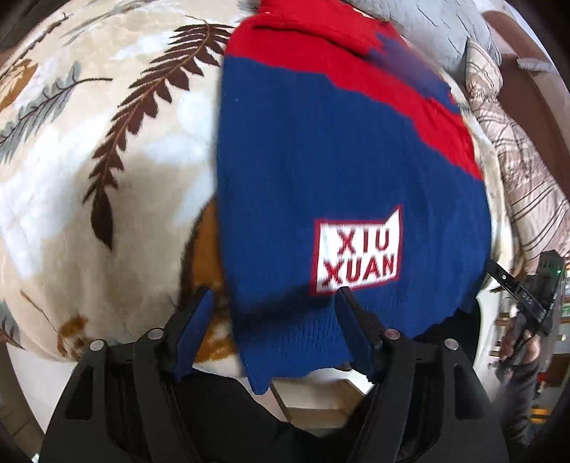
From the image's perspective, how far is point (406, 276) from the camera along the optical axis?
143 mm

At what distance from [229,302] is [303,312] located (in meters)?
0.042

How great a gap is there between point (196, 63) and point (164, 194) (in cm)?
11.3

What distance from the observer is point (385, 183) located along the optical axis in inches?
5.51

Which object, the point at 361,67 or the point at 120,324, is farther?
the point at 361,67

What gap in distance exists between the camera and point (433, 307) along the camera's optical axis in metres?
0.155

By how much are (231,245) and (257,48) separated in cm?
16.0

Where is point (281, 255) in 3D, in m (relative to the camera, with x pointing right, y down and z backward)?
(0.004, 0.012, -0.116)

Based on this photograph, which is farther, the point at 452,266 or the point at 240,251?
the point at 452,266

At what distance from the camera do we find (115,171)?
98 millimetres

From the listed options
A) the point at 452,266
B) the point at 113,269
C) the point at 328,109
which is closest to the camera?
the point at 113,269

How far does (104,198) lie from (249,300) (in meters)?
0.100

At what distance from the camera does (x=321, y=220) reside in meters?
0.123

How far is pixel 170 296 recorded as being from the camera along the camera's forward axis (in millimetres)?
107

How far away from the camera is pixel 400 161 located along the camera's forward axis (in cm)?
15.1

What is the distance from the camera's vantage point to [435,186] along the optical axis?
16.7cm

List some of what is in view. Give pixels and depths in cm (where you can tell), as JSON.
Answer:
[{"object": "striped beige duvet", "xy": [517, 160]}, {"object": "small knitted sweater", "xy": [338, 171], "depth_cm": 13.1}, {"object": "cream leaf-print blanket", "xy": [88, 178]}]

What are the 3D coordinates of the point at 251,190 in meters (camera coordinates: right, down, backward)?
(-0.012, -0.023, -0.115)
